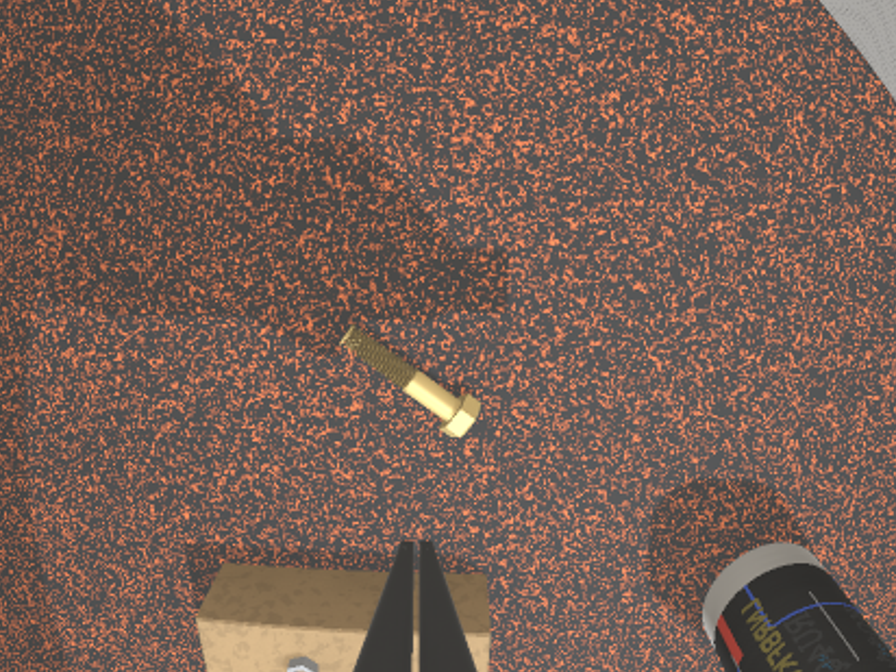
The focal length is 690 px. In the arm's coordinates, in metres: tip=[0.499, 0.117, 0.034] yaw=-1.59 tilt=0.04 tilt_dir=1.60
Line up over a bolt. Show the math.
Bolt: at (416, 383)
Going straight down, the gripper lands at: (428, 416)
Gap right in the image ≈ -0.003 m
Gap up in the image ≈ 0.014 m
Image right, in the arm's axes = (cos(yaw), sin(yaw)) = (cos(-1.59), sin(-1.59)) = (-0.019, -1.000)
Image up, in the arm's axes = (-sin(yaw), cos(yaw)) = (1.000, -0.019)
Move = gap right · image right + gap up · image up = -0.003 · (-0.019, -1.000) + 0.014 · (1.000, -0.019) = (0.014, 0.003) m
Target = tip + move = (0.499, 0.117) + (0.014, 0.003) = (0.513, 0.120) m
Distance to move = √(0.014² + 0.003²) = 0.014 m
Lined up before the move (within 0.02 m)? 0.014 < 0.02, so yes
